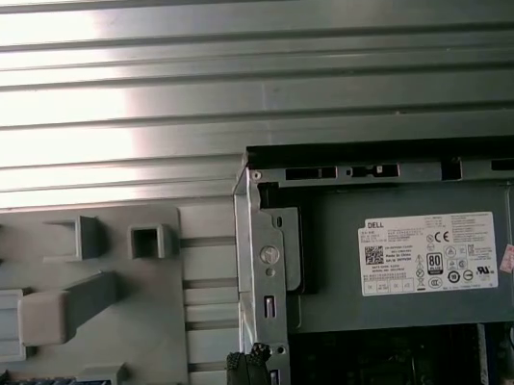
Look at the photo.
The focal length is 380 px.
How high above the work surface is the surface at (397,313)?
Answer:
~156 mm.
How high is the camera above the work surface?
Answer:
~367 mm.
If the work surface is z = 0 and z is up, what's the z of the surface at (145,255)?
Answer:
~18 mm.
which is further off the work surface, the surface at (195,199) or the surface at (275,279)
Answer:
The surface at (275,279).
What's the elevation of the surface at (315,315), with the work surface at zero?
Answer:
~157 mm.
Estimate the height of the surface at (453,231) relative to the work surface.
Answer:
~156 mm.
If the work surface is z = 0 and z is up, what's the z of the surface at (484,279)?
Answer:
~156 mm.
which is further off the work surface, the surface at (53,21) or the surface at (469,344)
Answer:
The surface at (469,344).
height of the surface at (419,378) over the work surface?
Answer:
~16 mm.
